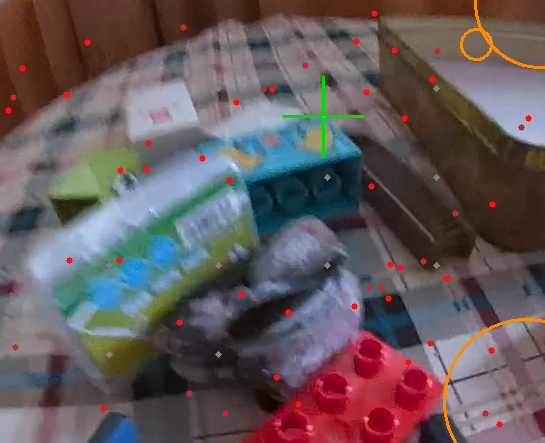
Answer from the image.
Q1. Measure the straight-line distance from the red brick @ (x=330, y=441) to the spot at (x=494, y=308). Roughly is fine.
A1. ~92 mm.

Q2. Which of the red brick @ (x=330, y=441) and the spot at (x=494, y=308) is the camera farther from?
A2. The spot at (x=494, y=308).

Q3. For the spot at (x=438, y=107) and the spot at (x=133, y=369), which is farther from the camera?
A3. The spot at (x=438, y=107).

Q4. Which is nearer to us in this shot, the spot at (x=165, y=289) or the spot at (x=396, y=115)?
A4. The spot at (x=165, y=289).

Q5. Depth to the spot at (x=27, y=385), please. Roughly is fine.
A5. ~132 mm.

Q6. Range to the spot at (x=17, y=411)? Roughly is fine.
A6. ~123 mm.

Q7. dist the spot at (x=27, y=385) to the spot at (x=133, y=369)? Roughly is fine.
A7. ~47 mm.

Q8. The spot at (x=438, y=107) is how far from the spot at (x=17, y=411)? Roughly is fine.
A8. ~229 mm.

